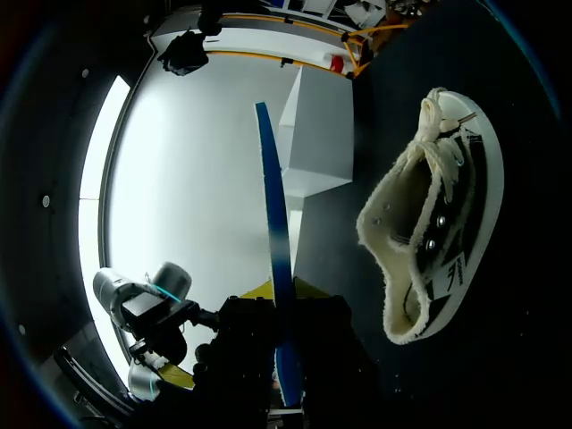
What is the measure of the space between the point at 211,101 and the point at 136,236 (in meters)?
1.48

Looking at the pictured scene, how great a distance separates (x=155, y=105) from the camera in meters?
1.36

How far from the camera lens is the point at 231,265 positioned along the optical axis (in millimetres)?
1581

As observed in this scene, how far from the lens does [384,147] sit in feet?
0.91

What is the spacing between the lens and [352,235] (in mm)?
356

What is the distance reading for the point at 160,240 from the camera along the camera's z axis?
143.9 cm

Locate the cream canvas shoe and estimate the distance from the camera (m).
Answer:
(438, 224), 0.096 m

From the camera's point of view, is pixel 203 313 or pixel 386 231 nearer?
pixel 386 231

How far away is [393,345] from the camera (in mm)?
179

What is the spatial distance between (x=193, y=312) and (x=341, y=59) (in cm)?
240.3

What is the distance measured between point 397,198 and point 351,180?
0.24m

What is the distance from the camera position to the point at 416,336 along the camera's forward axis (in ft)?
0.39

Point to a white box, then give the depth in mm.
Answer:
(317, 134), 370 mm

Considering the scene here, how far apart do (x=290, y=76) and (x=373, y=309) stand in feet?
6.75

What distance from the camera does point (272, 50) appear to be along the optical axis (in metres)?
1.55

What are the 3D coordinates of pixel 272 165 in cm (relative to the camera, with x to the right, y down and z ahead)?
(-0.7, -2.3, 9.2)

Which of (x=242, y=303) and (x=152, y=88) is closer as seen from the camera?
(x=242, y=303)

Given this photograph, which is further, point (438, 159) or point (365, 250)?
point (365, 250)

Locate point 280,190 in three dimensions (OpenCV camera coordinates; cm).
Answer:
(-0.3, -1.0, 8.8)

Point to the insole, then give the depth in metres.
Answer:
(275, 269), 0.081 metres
